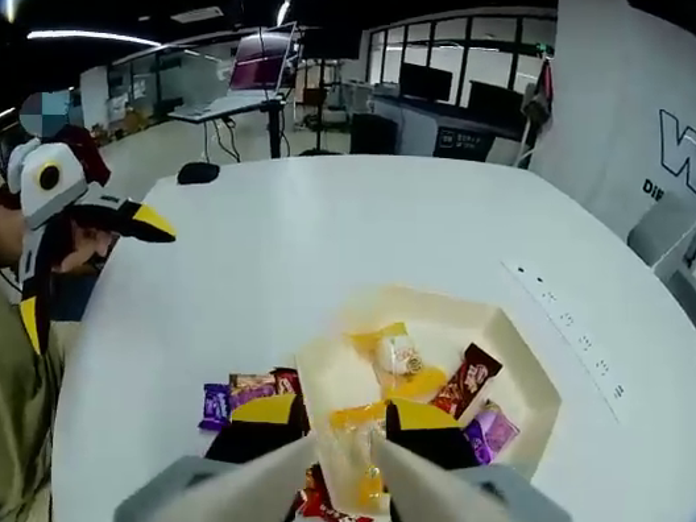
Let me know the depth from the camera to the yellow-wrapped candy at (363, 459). 0.5 ft
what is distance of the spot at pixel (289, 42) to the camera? 1.9 ft
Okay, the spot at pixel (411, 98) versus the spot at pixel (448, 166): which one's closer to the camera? the spot at pixel (448, 166)
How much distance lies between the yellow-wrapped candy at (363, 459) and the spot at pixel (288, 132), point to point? 13.8 ft
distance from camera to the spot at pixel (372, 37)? 14.8 ft
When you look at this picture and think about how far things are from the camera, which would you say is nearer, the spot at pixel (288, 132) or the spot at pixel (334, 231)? the spot at pixel (334, 231)
